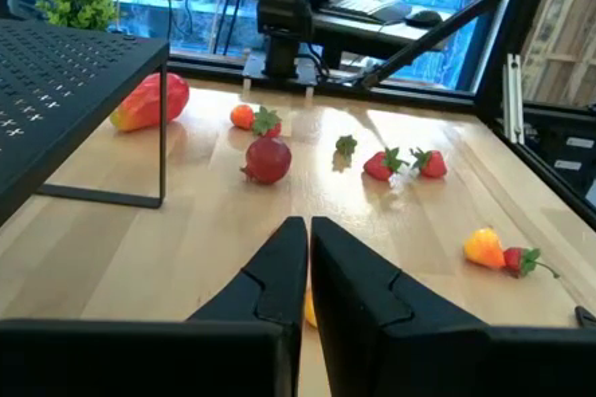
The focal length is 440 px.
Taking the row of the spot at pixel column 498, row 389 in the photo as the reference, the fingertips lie above it.
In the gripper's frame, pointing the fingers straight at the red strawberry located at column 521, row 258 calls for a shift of 21.1 centimeters to the right and 15.1 centimeters down.
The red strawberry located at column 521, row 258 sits 34.3 centimeters from the gripper's fingertips.
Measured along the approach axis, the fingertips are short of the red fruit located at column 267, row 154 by 32.8 centimeters.
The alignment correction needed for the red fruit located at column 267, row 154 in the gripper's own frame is 0.8 centimeters to the left and 9.3 centimeters down.
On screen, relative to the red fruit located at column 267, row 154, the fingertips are lower.
